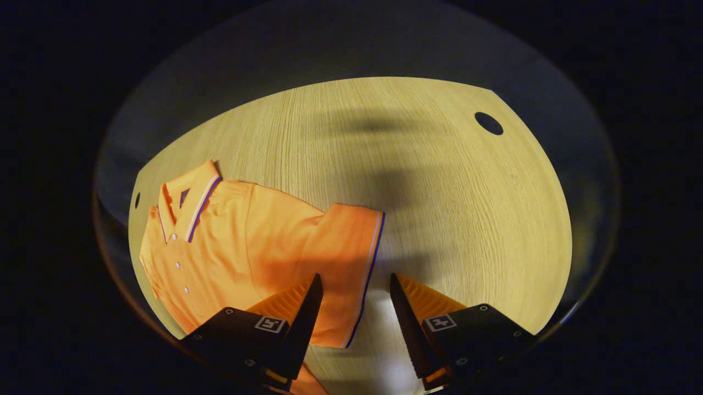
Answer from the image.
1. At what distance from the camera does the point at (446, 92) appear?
I'd estimate 204 mm.
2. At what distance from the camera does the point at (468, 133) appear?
I'd estimate 175 mm.
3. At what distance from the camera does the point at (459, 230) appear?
I'd estimate 141 mm.
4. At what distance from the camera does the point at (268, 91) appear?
I'd estimate 214 mm.
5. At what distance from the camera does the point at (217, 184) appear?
I'd estimate 169 mm.
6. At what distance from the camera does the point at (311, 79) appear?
I'd estimate 211 mm.
